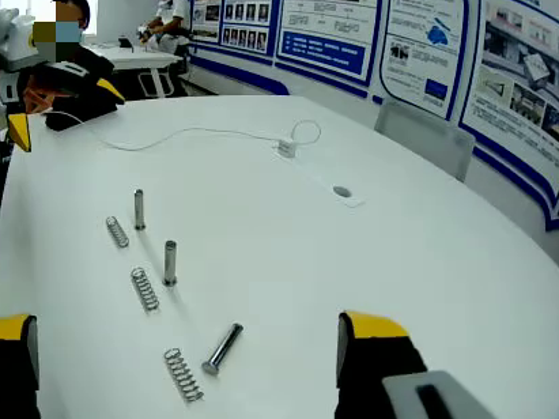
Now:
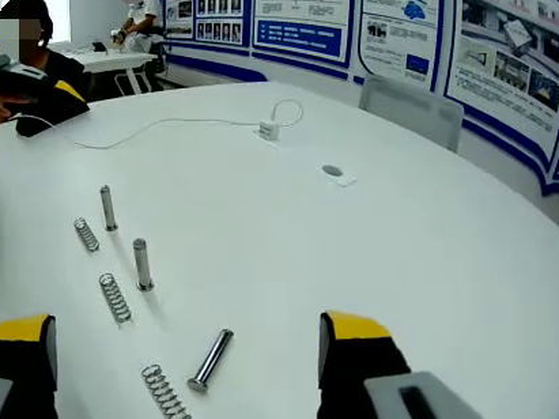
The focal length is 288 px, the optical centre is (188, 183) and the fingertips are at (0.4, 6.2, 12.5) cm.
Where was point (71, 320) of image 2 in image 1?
[99, 308]
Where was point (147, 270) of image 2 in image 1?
[173, 268]
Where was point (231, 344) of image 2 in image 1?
[240, 336]
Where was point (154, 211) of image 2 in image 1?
[180, 214]
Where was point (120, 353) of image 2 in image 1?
[146, 337]
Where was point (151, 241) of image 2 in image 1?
[176, 242]
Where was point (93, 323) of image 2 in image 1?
[121, 311]
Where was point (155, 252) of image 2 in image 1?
[180, 252]
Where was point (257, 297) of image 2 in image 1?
[267, 298]
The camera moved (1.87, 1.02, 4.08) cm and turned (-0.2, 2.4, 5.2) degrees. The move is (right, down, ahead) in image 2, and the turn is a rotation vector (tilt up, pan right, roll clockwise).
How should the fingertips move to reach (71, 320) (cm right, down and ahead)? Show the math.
In image 1: (99, 308)
Lens distortion: too large to triangulate
Estimated depth: about 22.6 cm
Right of the camera: about -10.7 cm
Down from the camera: about 12.6 cm
From the fingertips = (right, down, depth) - fingertips = (-10.7, 12.6, 22.6) - (0.4, 6.2, 12.5) = (-11.1, 6.4, 10.1) cm
Between the fingers? no
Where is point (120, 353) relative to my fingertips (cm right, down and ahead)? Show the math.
In image 1: (146, 337)
Lens distortion: too large to triangulate
Estimated depth: about 20.2 cm
Right of the camera: about -5.6 cm
Down from the camera: about 14.0 cm
From the fingertips = (right, down, depth) - fingertips = (-5.6, 14.0, 20.2) - (0.4, 6.2, 12.5) = (-6.0, 7.8, 7.7) cm
Between the fingers? no
